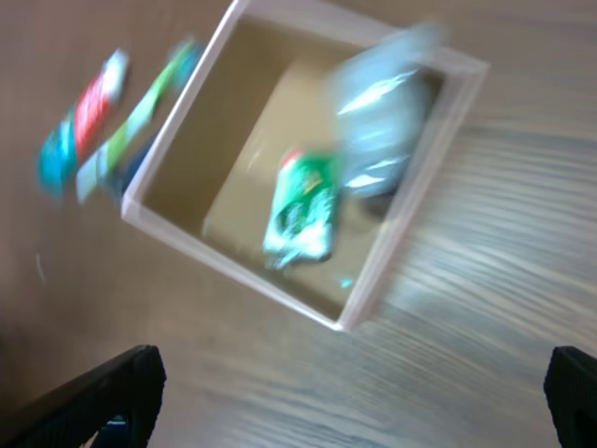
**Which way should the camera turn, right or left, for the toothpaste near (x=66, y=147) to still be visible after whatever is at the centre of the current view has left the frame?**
Left

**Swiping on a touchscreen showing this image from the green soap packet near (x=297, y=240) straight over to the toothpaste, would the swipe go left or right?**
Left

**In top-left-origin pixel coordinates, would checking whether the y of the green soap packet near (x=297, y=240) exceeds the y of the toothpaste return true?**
Yes

